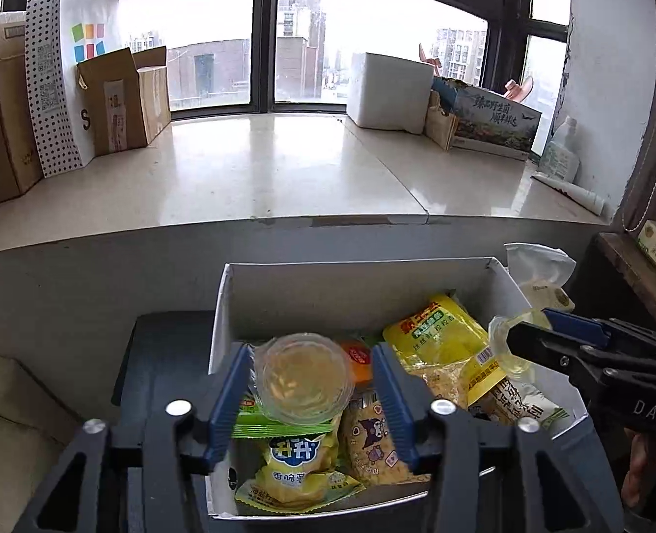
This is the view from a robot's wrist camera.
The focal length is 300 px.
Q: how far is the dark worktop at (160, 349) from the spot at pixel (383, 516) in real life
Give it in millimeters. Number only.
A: 305
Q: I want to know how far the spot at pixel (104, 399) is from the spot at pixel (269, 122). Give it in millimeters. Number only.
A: 729
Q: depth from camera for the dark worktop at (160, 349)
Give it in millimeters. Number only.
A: 314
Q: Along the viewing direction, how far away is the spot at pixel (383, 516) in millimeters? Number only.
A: 199
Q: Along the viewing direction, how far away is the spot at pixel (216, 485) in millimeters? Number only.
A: 135
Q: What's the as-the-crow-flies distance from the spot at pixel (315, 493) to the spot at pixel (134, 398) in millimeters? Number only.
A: 217
